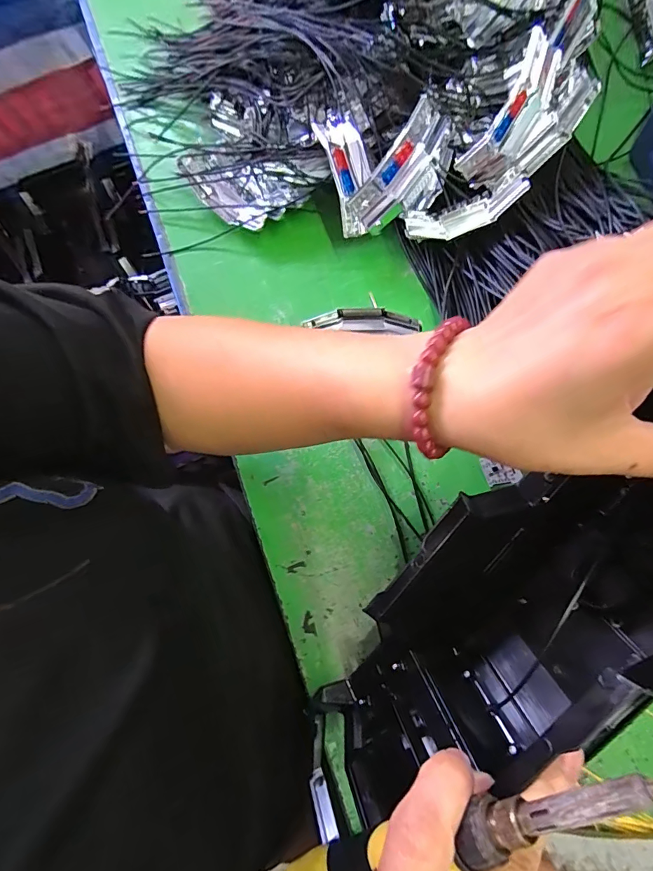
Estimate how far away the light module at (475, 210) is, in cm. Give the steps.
Edges: (405, 235), (531, 185)
Real span ≈ 11.1 cm
Span in pixels = √((531 − 405)² + (235 − 185)²) = 136 px
Focal length ≈ 420 px
Distance from the camera = focal length × real span / span in pixels = 420 × 11.1 / 136 = 34.3 cm
